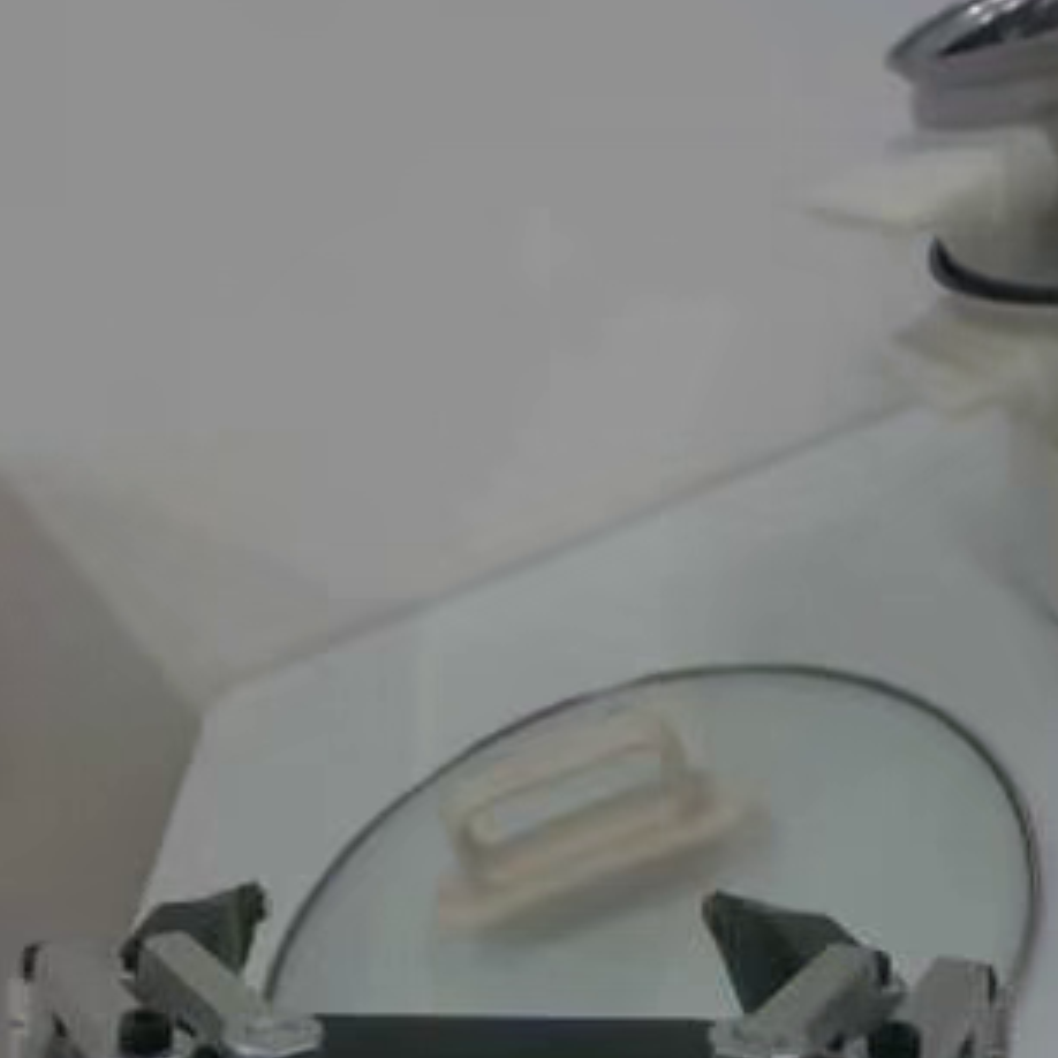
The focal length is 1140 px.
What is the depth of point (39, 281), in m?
0.63
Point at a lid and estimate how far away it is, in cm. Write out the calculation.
Location: (790, 786)
Opposite edges: (354, 841), (1032, 841)
Apparent span = 1032 − 354 = 678 px
True span ≈ 27.0 cm
Depth = focal length × true span ÷ apparent span = 1140 × 27.0 ÷ 678 = 45.4 cm
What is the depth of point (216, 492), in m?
0.68
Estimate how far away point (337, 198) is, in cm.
61.6
